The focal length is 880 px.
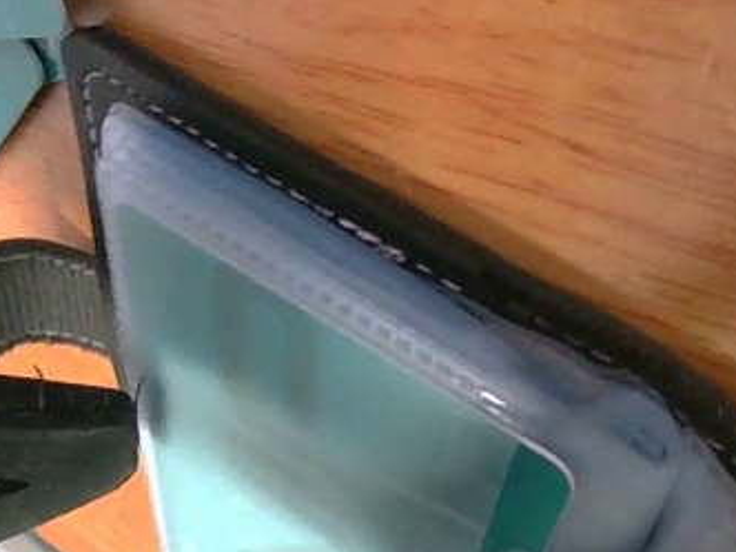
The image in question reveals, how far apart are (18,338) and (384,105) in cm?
8.8

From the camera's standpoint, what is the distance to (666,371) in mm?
71

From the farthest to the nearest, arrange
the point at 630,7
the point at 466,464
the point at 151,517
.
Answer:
the point at 151,517 → the point at 466,464 → the point at 630,7

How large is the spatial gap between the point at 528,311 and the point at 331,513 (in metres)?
0.039

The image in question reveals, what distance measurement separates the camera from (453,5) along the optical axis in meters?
0.069

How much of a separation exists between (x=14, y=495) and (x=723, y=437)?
0.283ft

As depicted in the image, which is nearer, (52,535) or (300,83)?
(300,83)

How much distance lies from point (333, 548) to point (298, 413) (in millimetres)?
22

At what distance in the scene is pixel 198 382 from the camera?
10.5 cm

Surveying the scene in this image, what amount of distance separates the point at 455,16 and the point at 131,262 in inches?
1.96

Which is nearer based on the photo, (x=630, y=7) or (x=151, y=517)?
(x=630, y=7)

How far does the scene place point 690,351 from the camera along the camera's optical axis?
0.069 m

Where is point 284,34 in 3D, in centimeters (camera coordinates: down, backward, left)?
(-2.2, -8.2, 0.7)

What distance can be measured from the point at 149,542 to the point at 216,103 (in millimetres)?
130

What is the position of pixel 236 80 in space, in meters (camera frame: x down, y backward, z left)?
(-0.019, -0.090, 0.013)

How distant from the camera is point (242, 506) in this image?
114 mm

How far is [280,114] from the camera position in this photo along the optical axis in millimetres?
88

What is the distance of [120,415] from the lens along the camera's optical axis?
0.357ft

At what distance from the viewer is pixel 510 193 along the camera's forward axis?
0.074 metres

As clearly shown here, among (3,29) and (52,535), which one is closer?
(3,29)

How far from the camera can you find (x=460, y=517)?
85 millimetres

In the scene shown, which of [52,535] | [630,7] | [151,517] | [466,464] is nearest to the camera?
[630,7]

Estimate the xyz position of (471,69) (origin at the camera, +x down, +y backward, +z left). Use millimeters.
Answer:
(-16, -70, -8)
